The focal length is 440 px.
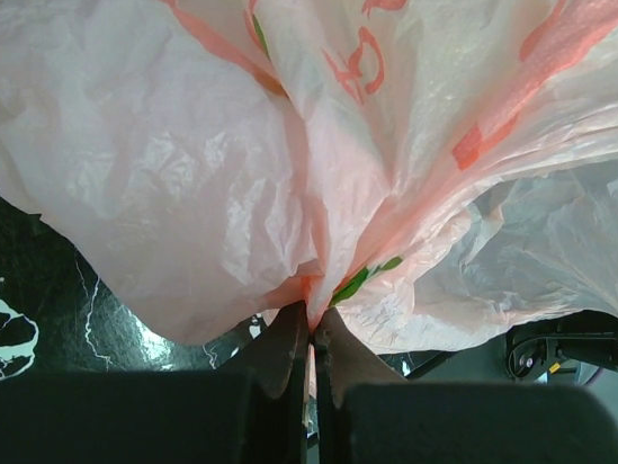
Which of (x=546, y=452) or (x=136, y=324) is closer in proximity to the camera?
(x=546, y=452)

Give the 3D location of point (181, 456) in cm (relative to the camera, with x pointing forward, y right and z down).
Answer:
(3.3, -1.0, 1.7)

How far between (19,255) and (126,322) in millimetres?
58

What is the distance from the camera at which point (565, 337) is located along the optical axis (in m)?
0.438

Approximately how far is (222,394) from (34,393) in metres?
0.016

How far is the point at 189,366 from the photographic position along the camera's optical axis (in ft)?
0.810

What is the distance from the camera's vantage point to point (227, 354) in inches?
10.18

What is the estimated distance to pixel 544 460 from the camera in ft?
0.103

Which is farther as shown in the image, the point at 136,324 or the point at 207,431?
the point at 136,324

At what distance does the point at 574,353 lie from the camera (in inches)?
17.12

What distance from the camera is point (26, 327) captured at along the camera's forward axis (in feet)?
0.661

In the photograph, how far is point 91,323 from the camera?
217mm

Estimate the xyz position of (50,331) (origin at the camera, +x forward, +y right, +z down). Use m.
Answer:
(0.207, -0.122, 0.047)

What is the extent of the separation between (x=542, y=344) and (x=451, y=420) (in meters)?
0.479

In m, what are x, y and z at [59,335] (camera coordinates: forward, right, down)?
(0.209, -0.119, 0.049)

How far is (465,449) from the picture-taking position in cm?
3.2

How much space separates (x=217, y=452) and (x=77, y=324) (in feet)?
0.692

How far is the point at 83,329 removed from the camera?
0.215 meters

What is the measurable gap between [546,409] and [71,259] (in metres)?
0.220
